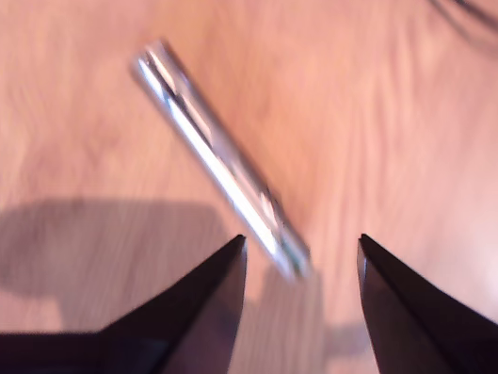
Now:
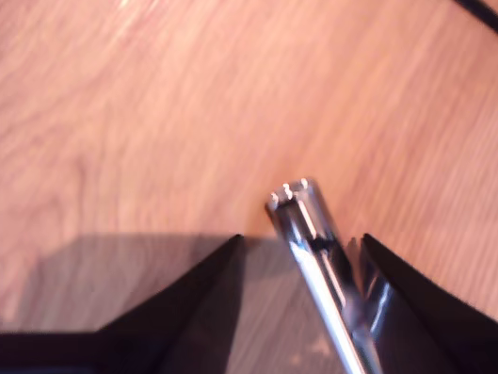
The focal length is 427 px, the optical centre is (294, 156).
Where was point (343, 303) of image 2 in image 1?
[209, 140]
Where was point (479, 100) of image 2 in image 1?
out of view
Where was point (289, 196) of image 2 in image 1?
[144, 56]
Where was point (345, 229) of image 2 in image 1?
[206, 85]
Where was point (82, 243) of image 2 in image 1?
out of view
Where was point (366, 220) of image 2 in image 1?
[223, 76]
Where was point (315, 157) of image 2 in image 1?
[165, 23]
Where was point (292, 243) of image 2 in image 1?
[154, 96]
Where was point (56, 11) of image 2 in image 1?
out of view
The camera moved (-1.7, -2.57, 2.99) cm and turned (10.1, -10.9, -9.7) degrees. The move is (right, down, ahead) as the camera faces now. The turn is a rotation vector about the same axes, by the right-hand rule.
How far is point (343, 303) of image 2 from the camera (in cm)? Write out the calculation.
In image 1: (209, 140)
Lens distortion: small
With the camera's turn undone = (209, 140) rotated by (-10.1, 10.9, 9.7) degrees = (288, 208)
Shift in y = 208 - 303 = -95 px
Pixels from centre = 208 - 156 = 52 px
Depth = (focal length × move down - pixels from centre × move ahead) / shift = (427 × (-2.57) - 52 × 2.99) / (-95) = (-1097.39 - 155.48) / (-95) = -1252.87 / (-95) = 13.2 cm
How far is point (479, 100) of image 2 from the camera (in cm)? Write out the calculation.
In image 1: out of view, so can't triangulate
Depth by eye ≈ 15.9 cm
